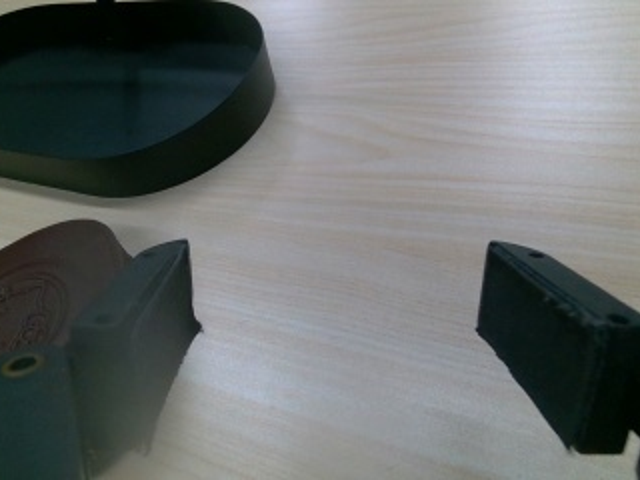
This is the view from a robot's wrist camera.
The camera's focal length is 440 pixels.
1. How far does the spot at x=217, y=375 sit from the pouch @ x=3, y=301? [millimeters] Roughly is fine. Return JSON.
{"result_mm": 93}
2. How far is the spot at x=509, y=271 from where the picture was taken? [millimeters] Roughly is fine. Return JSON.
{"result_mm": 89}
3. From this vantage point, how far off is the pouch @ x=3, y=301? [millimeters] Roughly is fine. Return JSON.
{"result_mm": 167}
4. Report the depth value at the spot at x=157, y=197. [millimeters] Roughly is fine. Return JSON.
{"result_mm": 228}
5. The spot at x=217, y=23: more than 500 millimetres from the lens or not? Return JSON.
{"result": false}
